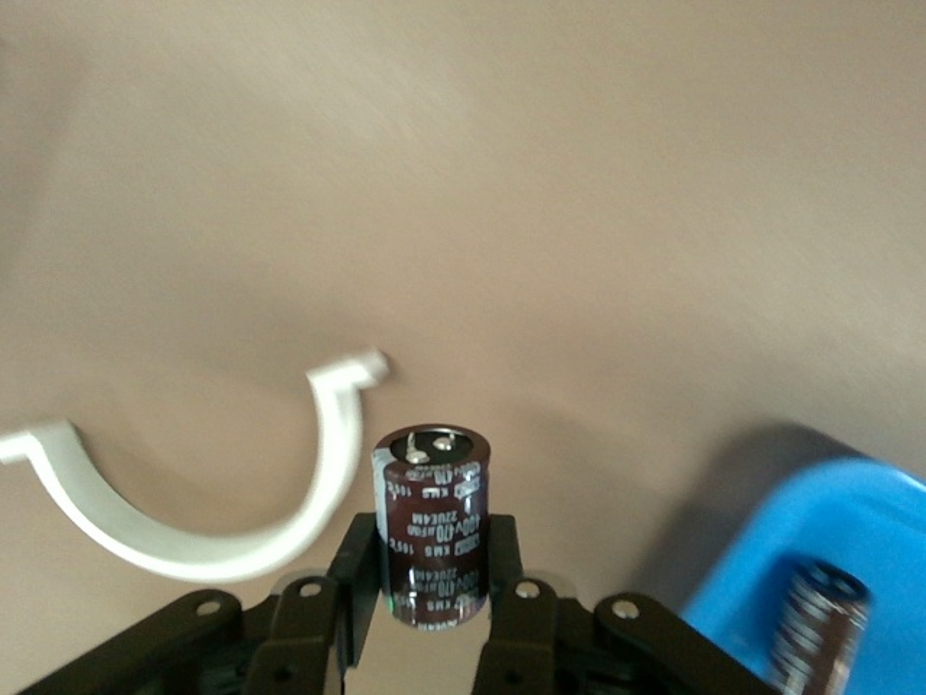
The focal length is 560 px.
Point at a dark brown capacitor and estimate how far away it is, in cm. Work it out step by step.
Position in the image: (431, 523)
Edges: (431, 424), (431, 629)
Span in pixels = 629 - 424 = 205 px
Actual span ≈ 5.4 cm
Distance = focal length * actual span / span in pixels = 560 * 5.4 / 205 = 14.8 cm
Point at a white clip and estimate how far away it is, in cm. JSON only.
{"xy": [209, 553], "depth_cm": 28.9}
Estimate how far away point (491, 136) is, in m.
0.234
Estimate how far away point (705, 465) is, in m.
0.260
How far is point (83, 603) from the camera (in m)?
0.318
